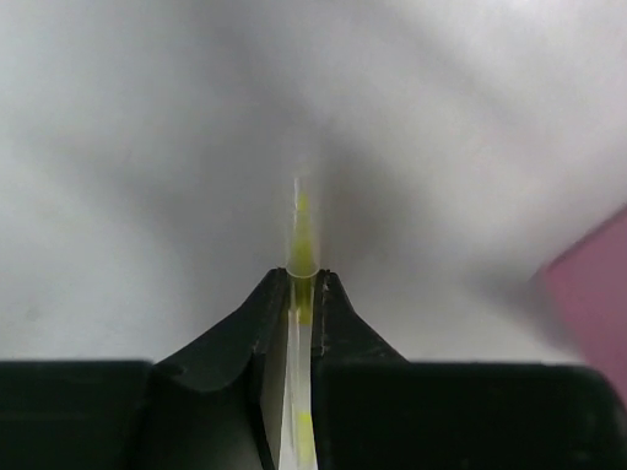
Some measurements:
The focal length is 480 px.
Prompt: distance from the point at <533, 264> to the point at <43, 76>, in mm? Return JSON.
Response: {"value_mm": 151}

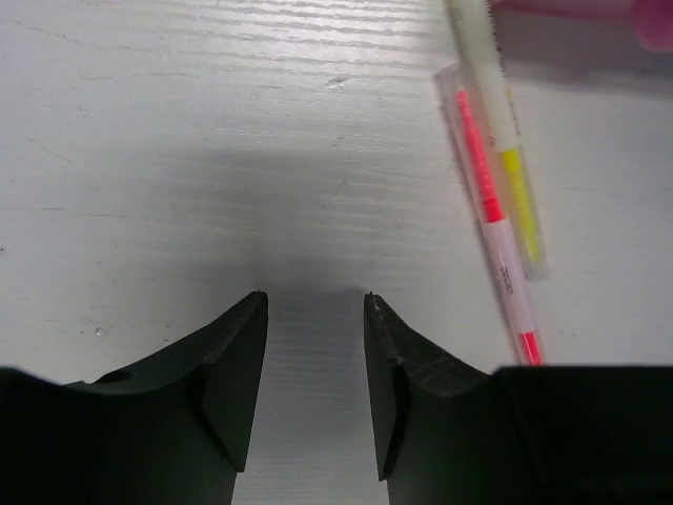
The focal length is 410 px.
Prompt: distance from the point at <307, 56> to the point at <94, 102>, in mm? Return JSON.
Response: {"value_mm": 69}

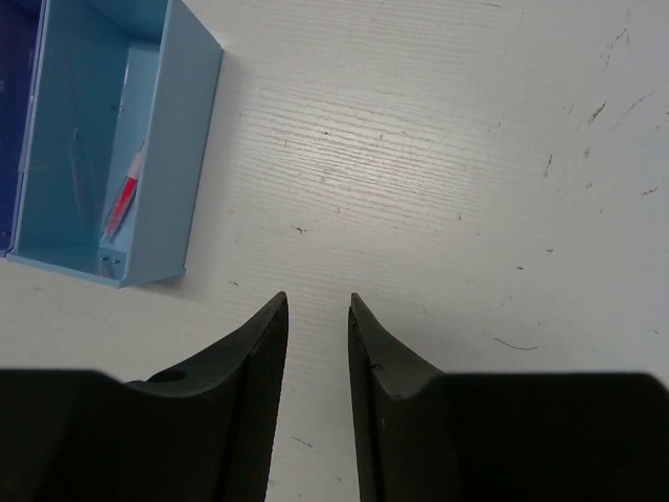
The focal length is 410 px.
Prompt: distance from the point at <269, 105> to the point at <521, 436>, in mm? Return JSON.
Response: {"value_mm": 289}

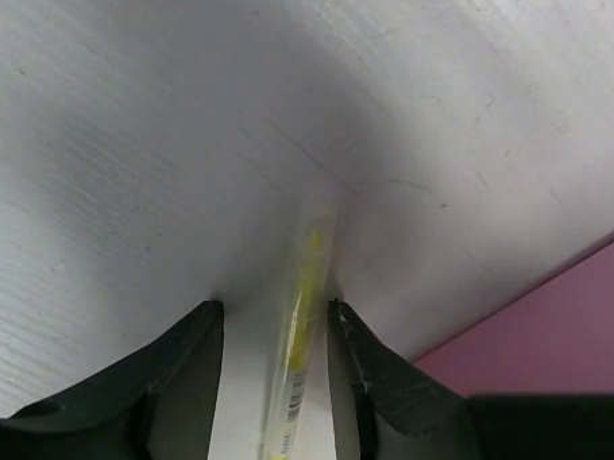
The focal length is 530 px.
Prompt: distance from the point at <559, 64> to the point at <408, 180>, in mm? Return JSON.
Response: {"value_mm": 39}

